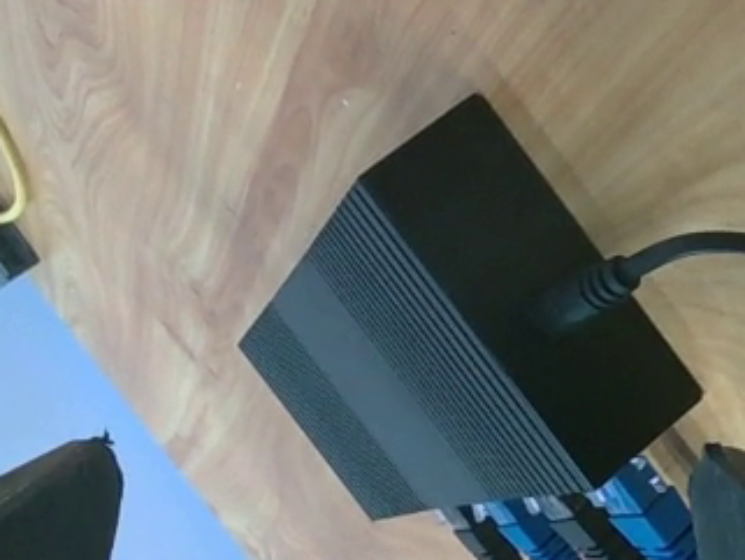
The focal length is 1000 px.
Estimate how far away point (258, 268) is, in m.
0.325
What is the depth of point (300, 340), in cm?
23.9
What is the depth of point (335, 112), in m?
0.218
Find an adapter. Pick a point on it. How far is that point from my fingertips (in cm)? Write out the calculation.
Where the fingertips would meet: at (396, 455), depth ≈ 14.9 cm
Adapter: at (463, 407), depth ≈ 18.6 cm
Forward = object depth - fingertip depth = 18.6 - 14.9 = 3.7 cm
Right of the fingertips ≈ 1.1 cm
Down from the fingertips ≈ -0.4 cm
Straight-line distance = √(forward² + right² + down²) = √(3.7² + 1.1² + (-0.4)²) = 3.9 cm
